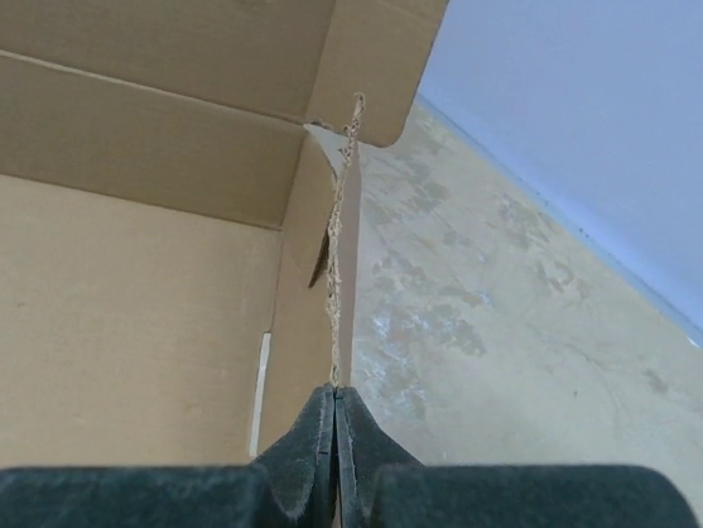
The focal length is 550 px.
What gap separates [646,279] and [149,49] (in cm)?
50.6

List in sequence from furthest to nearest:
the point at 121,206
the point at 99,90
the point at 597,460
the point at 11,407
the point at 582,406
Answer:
the point at 582,406
the point at 597,460
the point at 121,206
the point at 99,90
the point at 11,407

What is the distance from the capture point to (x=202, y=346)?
0.268 m

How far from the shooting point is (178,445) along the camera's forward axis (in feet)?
0.791

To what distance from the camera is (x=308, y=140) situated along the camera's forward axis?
0.880ft

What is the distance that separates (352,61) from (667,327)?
418mm

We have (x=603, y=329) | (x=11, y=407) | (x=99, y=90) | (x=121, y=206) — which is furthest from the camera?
(x=603, y=329)

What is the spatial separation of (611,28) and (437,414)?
1.253 ft

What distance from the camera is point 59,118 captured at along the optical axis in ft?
0.871

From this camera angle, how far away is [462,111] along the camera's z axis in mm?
685

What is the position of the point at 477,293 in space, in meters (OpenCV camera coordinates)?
(0.115, 0.027, 0.501)

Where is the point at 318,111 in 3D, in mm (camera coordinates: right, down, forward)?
(-16, -71, 261)

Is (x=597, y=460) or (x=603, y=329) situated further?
(x=603, y=329)

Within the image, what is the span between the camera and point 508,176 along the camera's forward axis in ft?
2.043

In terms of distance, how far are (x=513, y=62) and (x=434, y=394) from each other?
1.260ft

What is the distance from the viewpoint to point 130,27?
237 millimetres

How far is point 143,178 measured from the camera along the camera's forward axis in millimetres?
289

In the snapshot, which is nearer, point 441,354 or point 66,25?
point 66,25

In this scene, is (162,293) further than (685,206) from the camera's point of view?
No

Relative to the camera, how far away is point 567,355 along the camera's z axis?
1.540 ft

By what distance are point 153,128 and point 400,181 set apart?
1.158 ft

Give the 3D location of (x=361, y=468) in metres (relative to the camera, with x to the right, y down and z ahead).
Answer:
(0.002, 0.032, 0.085)

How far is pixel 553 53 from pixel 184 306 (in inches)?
18.47
